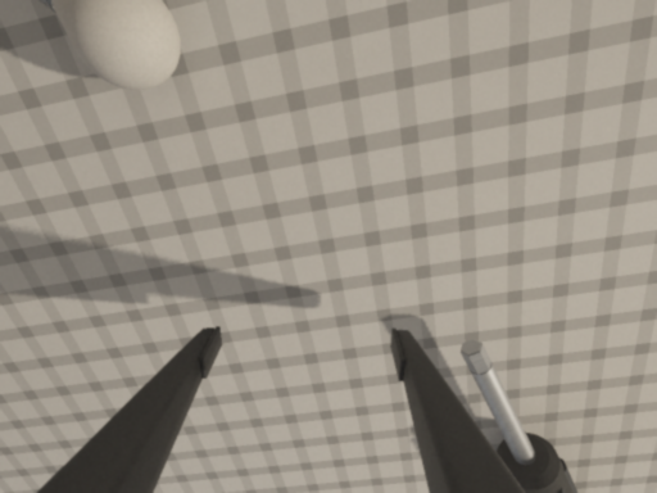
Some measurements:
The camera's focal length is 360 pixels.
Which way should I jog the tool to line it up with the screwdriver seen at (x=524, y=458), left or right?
right

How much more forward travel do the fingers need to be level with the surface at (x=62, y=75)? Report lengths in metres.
0.016 metres

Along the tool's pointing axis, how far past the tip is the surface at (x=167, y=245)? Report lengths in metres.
0.018 metres

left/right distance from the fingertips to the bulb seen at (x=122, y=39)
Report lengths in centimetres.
left: 4.1 centimetres

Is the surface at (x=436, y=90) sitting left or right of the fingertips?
right

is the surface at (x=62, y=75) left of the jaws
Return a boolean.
true

